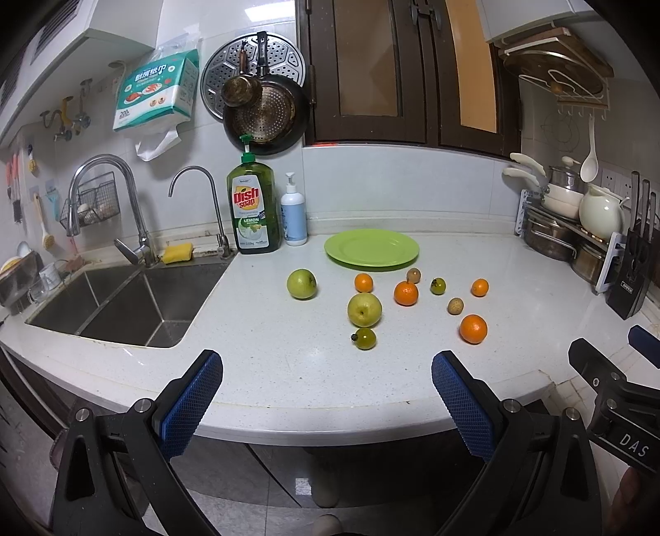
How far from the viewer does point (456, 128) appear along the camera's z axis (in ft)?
2.045

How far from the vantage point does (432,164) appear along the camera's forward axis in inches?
24.68

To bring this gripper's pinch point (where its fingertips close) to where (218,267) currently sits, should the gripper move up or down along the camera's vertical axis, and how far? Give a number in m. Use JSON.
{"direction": "up", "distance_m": 0.069}

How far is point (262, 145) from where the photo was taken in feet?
1.883

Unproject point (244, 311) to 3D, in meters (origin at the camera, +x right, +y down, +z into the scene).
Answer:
(-0.140, 0.052, 0.413)

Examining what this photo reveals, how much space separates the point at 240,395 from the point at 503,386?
32.3 centimetres

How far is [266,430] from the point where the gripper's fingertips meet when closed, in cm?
16.6

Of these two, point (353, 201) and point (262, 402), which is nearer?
point (262, 402)

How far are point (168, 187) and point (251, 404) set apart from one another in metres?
0.703

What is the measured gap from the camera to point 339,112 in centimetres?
61.7

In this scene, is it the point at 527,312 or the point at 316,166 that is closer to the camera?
the point at 527,312

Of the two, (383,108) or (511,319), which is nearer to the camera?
(511,319)

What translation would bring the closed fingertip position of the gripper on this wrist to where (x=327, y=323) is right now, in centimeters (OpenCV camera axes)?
(0.1, 3.1, 24.7)

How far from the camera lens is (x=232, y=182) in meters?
0.529

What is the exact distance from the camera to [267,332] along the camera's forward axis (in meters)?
0.362

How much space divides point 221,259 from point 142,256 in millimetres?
260

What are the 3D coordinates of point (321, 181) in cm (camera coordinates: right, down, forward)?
(-1.4, -27.0, 65.7)

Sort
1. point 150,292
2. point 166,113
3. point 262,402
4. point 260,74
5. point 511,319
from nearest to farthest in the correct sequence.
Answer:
point 262,402, point 511,319, point 166,113, point 260,74, point 150,292

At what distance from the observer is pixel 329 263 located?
55.4 cm

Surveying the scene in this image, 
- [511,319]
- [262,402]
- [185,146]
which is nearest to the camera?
[262,402]

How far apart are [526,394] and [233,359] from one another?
39.1 centimetres

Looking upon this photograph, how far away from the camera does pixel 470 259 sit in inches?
21.50

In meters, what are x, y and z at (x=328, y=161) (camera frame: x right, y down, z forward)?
(0.004, -0.320, 0.628)

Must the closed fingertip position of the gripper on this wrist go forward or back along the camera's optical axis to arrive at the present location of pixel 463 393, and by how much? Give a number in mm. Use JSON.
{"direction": "back", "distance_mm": 52}

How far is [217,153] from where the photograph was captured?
0.600 m

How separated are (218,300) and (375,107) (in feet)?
2.223

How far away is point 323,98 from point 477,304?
2.168ft
